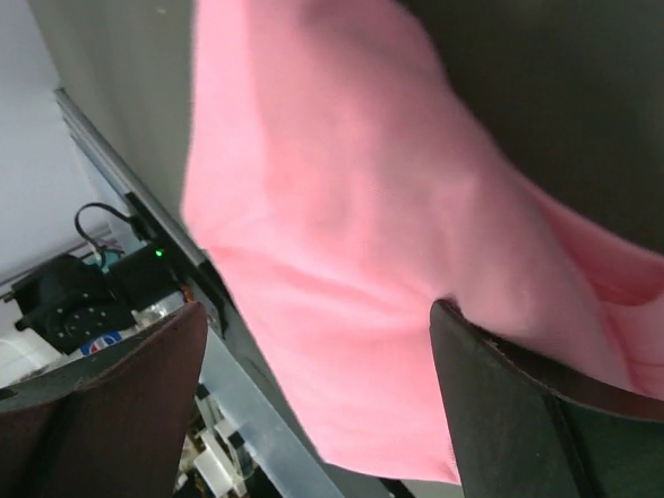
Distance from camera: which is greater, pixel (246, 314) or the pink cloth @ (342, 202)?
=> pixel (246, 314)
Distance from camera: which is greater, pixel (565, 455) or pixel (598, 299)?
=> pixel (598, 299)
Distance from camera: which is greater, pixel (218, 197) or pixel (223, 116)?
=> pixel (218, 197)
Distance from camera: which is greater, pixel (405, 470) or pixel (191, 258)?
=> pixel (191, 258)
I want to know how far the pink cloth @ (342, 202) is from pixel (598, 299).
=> 75 millimetres
